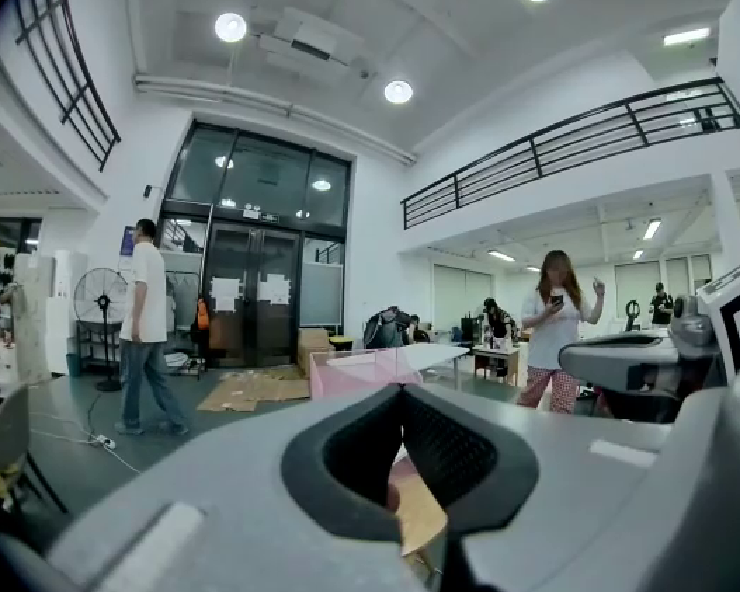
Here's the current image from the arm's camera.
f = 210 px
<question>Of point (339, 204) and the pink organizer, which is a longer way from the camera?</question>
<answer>Point (339, 204).</answer>
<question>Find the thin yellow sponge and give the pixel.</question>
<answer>Not in this picture.</answer>
